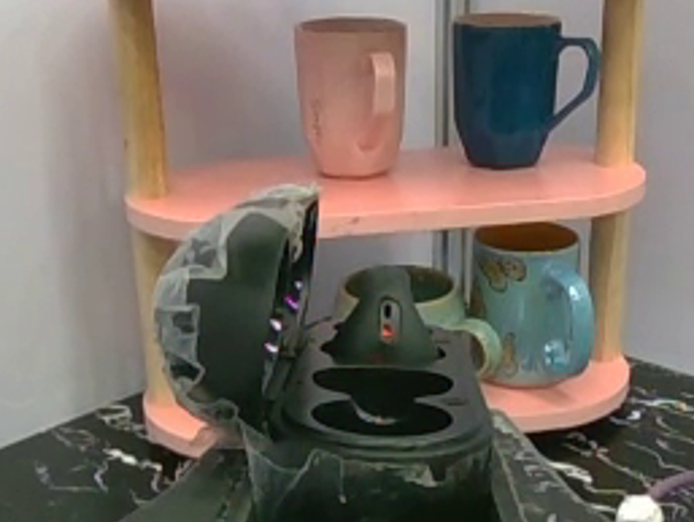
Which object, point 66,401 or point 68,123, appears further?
point 66,401

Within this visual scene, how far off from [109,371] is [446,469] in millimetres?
811

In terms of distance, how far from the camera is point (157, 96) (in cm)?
75.2

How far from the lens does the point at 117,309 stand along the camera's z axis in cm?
88.0

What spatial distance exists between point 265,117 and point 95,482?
354 millimetres

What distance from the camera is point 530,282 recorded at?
31.15 inches

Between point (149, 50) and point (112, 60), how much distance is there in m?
0.097

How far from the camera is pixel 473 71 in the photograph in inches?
31.54

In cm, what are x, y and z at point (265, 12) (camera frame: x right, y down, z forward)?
(-6.9, -21.4, 91.8)

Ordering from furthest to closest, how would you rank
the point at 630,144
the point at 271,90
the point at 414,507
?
1. the point at 271,90
2. the point at 630,144
3. the point at 414,507

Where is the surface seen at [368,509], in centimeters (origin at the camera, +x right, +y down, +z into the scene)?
(0.2, 2.5, 10.5)

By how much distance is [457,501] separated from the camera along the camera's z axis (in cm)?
10.8

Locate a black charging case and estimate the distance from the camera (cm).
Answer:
(363, 423), 11.9 cm

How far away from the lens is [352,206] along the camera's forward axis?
74.6 centimetres

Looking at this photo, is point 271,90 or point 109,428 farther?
point 271,90

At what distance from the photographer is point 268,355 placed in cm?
11.0

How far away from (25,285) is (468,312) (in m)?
0.345

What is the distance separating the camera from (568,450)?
31.43 inches
